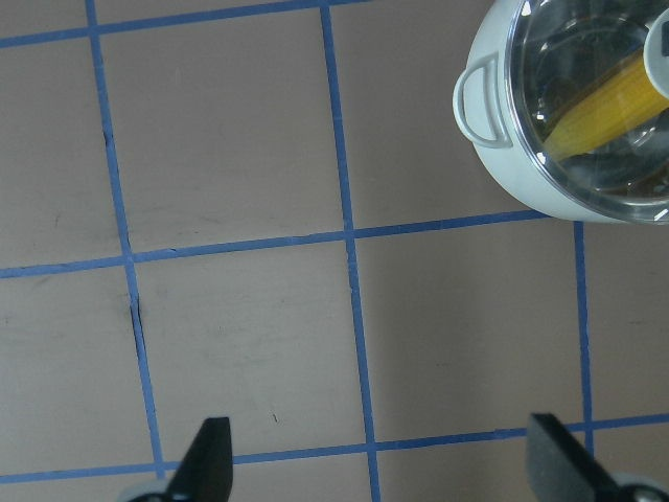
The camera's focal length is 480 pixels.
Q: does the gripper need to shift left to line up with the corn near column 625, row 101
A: No
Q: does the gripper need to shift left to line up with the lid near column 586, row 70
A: No
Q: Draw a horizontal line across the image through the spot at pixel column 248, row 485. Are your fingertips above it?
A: Yes
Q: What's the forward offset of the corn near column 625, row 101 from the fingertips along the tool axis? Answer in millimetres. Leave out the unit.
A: 263
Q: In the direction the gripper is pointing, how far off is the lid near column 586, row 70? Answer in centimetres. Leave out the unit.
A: 31.7
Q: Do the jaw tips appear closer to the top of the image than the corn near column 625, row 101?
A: No
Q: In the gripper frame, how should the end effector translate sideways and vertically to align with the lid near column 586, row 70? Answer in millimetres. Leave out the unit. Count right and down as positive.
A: (224, -197)
